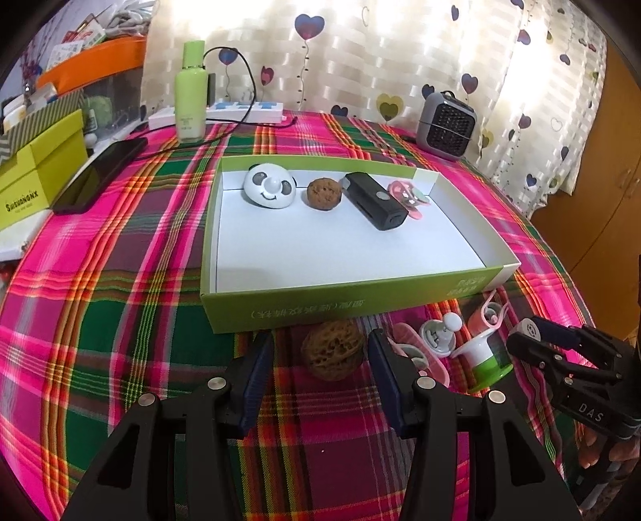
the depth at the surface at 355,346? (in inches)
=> 4.3
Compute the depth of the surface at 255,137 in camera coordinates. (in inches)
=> 12.0
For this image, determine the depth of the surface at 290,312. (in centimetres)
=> 12.1
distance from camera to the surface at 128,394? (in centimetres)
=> 8.8
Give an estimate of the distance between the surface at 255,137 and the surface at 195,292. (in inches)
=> 10.4
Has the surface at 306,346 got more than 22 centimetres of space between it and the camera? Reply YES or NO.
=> NO
